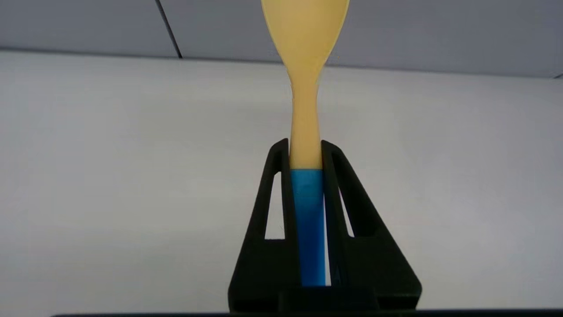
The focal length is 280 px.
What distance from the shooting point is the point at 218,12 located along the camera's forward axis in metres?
0.222

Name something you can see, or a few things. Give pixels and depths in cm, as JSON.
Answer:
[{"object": "spoon", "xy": [305, 88], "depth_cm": 11.6}]

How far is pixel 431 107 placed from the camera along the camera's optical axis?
0.297 meters

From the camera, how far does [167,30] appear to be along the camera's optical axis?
0.239 metres

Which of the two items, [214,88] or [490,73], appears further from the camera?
[490,73]

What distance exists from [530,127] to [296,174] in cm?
32.7

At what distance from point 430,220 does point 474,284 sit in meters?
0.065

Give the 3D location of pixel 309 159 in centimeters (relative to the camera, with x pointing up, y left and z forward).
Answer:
(0.1, -0.9, 11.2)

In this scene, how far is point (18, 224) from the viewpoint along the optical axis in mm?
225

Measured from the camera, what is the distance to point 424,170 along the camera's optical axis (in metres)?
0.276

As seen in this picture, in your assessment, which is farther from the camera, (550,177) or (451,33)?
(550,177)

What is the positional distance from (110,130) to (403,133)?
279 mm

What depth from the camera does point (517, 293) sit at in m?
0.252

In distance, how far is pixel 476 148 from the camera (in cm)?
28.9

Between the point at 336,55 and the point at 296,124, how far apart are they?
192 millimetres

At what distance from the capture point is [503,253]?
0.261 metres

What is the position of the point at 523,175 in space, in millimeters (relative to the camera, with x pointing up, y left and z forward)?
(-14, -242, 286)

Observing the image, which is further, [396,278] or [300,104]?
[300,104]
